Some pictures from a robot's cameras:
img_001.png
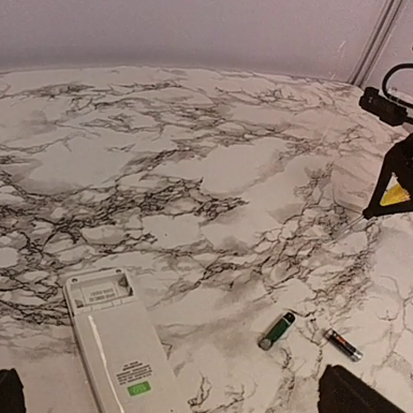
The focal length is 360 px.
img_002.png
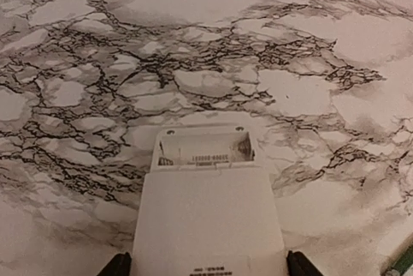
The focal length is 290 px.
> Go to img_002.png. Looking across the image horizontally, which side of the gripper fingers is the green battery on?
right
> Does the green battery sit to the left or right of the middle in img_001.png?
right
